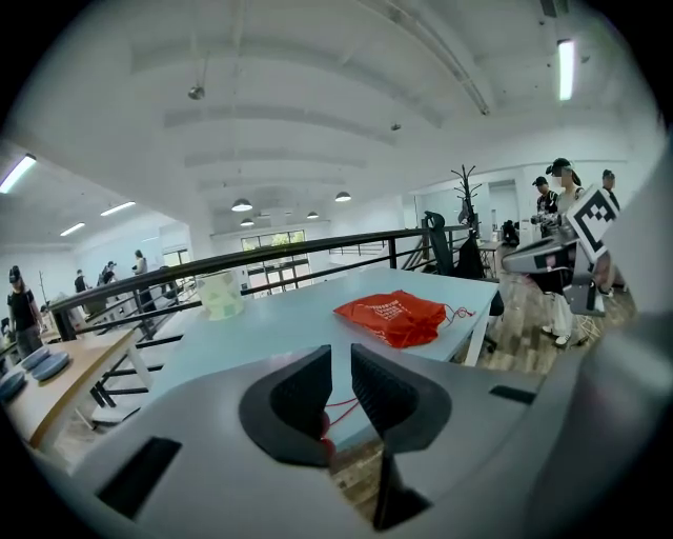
Query: Say whether the surface at (415, 161) is located less than 9 feet from the camera that shot this. True or false?
Result: False.
Query: What's the distance from my viewpoint to the surface at (476, 178), in feet?
Result: 9.3
Query: Camera distance of the surface at (361, 339), in feet?
Result: 1.2
Query: Work out how far the surface at (429, 295) is from the camera's viewpoint. (in feet)
Result: 1.9
Query: Distance from camera: which is greater, the surface at (461, 313) or the surface at (278, 147)?
Result: surface at (278, 147)
Query: I want to know how far the surface at (278, 147) is from the surface at (429, 295). (in feet)
Result: 14.8
